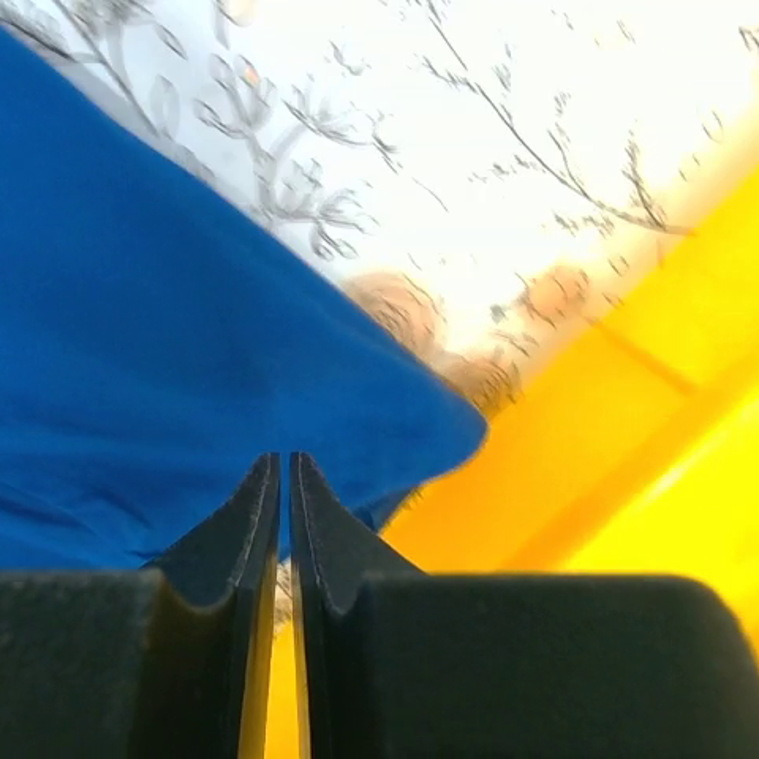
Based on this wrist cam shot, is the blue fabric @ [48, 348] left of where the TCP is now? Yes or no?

yes

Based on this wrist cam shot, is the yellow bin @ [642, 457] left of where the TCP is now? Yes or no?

no

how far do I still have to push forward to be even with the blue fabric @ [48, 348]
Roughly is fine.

0.02 m

